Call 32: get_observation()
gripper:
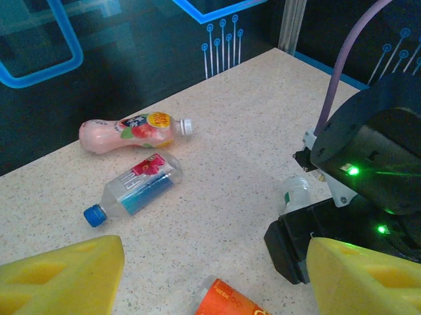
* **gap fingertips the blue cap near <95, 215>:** 34 cm
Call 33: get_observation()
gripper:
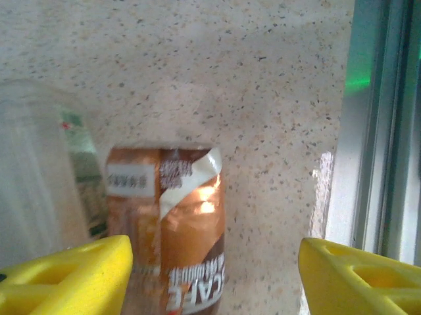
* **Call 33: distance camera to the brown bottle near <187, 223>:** 11 cm
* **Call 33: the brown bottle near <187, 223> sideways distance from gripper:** 1 cm to the left
